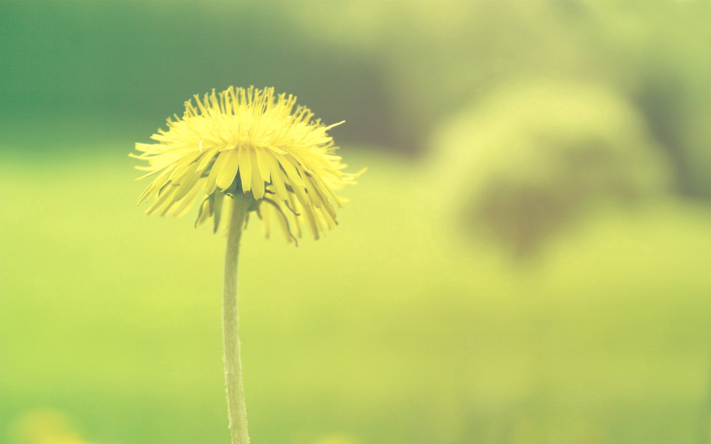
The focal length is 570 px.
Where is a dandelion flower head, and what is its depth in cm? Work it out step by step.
Pixel: (247, 161)
Edges: (136, 148), (358, 174)
Size in the image = sqrt((358 - 136)**2 + (174 - 148)**2) = 224 px
Actual size ~ 4.0 cm
Distance from the camera = focal length * actual size / size in the image = 570 * 4.0 / 224 = 10.2 cm
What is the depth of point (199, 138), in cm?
10.0
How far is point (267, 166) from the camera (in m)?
0.097
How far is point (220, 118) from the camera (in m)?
0.103
